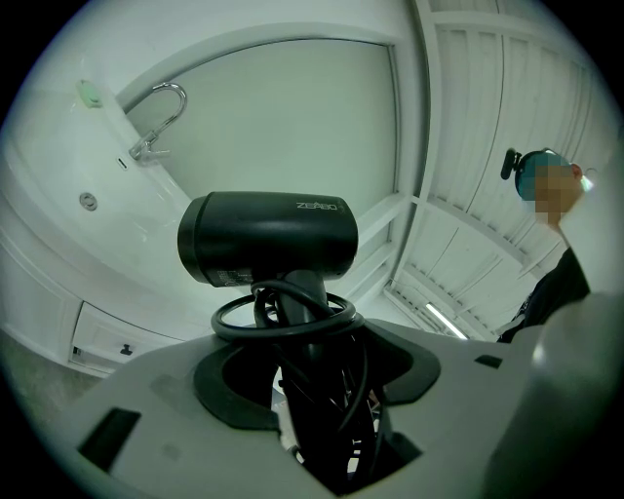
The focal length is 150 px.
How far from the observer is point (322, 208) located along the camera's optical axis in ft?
0.350

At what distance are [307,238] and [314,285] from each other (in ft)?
0.109

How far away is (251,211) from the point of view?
0.097 m

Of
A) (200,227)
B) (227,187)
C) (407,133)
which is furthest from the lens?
(407,133)

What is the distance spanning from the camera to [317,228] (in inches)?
4.01

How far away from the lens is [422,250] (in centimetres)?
216.2

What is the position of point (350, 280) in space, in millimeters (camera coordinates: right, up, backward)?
(557, -470, -2130)

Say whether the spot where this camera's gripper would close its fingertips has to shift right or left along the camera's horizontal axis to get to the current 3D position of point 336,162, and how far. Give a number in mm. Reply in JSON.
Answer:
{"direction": "right", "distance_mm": 158}

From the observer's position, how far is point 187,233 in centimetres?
9.0

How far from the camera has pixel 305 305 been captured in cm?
9.6

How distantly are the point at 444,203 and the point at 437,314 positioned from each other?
83.92 inches

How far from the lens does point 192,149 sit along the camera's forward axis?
0.458m

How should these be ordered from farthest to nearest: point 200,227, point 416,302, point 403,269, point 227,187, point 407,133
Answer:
point 416,302
point 403,269
point 407,133
point 227,187
point 200,227

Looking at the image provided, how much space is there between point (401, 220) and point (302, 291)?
214.0cm

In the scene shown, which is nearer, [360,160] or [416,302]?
[360,160]

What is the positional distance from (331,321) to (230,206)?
0.104 m

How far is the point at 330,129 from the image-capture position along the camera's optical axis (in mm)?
758

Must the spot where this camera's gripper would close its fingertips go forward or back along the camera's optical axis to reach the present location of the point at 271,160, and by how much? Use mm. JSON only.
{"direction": "forward", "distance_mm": 592}

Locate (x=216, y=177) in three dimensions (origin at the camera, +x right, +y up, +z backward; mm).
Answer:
(-464, 343, -598)

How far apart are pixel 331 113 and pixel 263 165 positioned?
517 millimetres

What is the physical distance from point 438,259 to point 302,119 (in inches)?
102.70

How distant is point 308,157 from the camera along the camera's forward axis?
0.808 m

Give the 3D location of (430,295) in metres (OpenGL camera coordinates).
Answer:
(2.307, -0.928, -2.380)

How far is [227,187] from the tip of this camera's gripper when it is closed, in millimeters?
792

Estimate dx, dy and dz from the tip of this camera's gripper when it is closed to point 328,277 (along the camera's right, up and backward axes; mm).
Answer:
(4, 31, -4)

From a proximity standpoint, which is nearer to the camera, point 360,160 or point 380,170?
point 360,160
